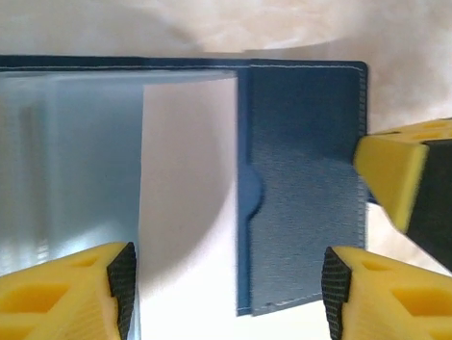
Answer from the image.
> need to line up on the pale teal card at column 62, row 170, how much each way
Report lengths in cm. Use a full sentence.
To aim the arm at the pale teal card at column 62, row 170, jog it 4.7 cm to the left and 1.4 cm up.
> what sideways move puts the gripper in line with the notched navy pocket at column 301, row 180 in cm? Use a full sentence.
For the fingers to line up with the notched navy pocket at column 301, row 180, the hand should shift 3.0 cm to the right.
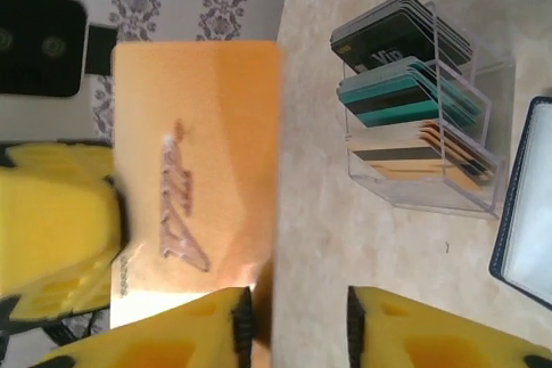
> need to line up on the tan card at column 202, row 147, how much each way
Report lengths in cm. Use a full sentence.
To aim the arm at the tan card, jog it 2.2 cm to the left and 2.8 cm up.
